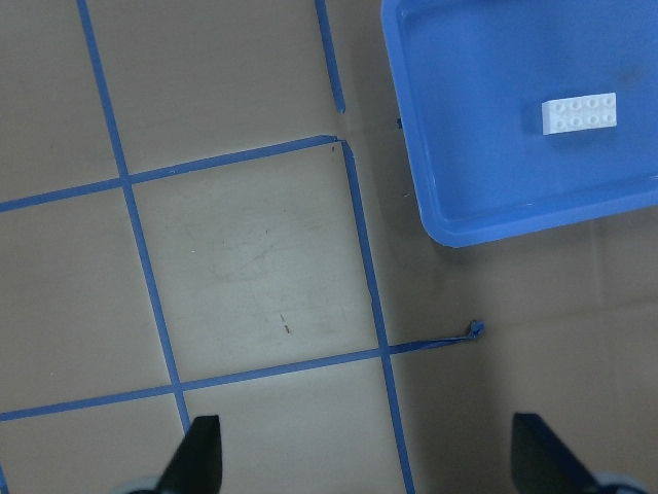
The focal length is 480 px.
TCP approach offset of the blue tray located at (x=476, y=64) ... 13.7in
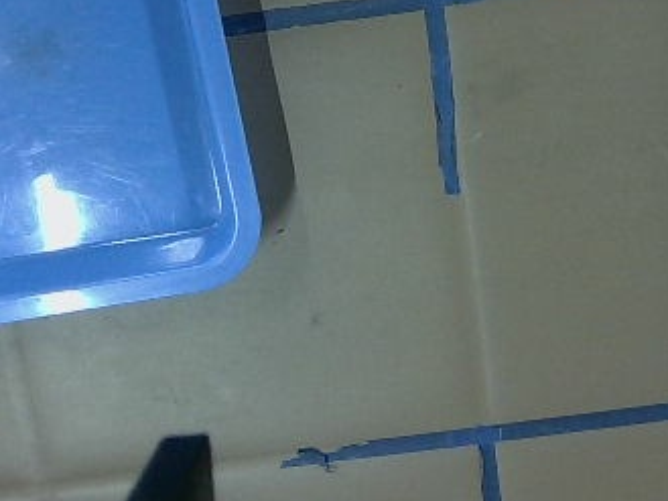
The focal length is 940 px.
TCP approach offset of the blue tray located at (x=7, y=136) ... 12.7in
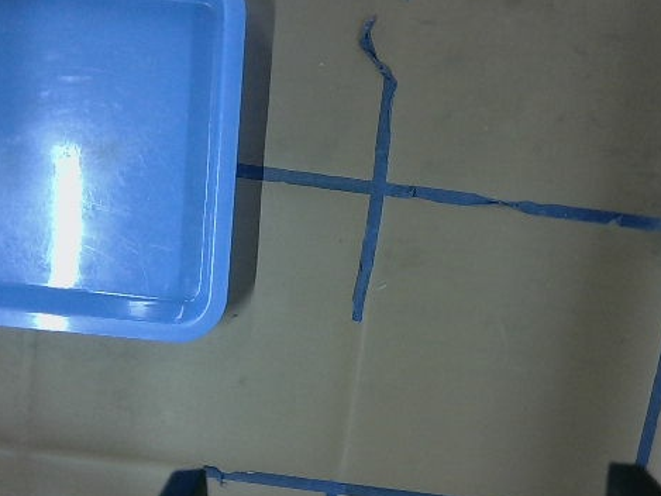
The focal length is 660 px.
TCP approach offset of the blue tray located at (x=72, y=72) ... 12.7in
